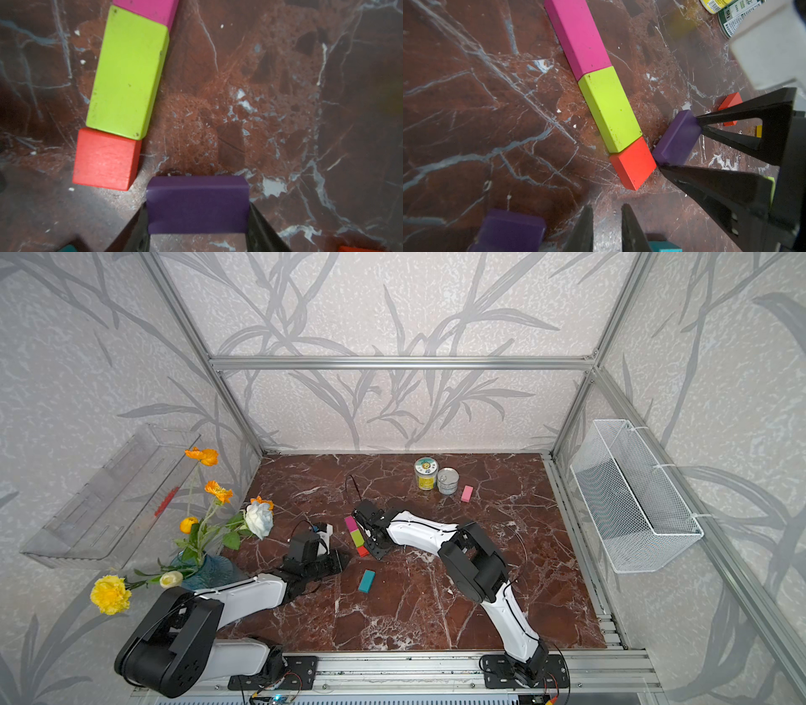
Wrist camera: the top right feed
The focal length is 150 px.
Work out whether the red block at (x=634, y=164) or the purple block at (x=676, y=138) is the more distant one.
purple block
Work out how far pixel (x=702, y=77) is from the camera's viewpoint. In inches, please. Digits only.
8.9
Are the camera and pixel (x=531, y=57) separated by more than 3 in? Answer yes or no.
yes
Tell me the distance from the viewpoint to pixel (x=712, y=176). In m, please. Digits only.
0.101
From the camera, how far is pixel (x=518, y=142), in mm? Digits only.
96
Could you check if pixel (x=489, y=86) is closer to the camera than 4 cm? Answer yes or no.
no
